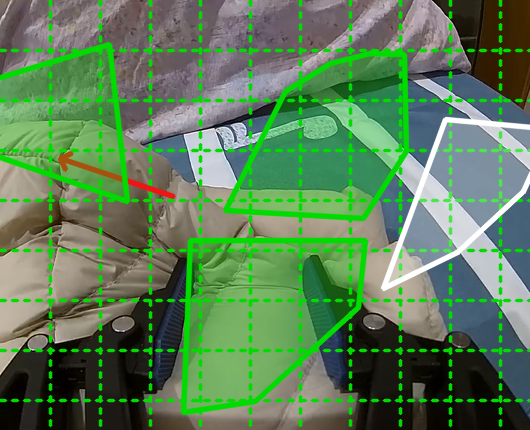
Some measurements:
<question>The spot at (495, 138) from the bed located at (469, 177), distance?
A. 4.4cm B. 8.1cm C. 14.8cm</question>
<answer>B.</answer>
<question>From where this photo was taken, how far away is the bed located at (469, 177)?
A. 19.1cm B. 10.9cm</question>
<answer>A.</answer>
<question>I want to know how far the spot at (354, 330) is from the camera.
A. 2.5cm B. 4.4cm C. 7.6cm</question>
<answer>C.</answer>
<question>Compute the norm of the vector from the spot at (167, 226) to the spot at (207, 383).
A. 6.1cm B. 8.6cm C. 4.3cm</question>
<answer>A.</answer>
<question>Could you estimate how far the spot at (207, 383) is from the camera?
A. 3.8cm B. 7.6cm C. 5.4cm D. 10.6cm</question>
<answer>B.</answer>
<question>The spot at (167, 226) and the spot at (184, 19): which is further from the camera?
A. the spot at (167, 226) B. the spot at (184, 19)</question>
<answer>B.</answer>
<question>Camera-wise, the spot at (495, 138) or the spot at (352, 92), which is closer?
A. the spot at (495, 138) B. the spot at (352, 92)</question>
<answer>A.</answer>
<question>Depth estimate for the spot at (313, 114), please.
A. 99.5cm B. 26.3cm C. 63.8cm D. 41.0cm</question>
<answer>B.</answer>
